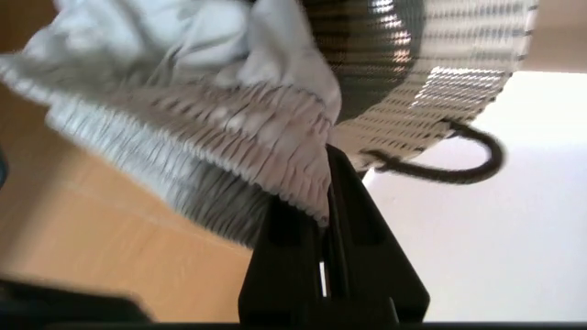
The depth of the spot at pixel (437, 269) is 69 cm.
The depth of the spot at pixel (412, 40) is 51 cm.
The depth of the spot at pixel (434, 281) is 69 cm.
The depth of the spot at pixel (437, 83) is 47 cm.
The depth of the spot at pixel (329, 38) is 60 cm.
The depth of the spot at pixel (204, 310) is 80 cm.
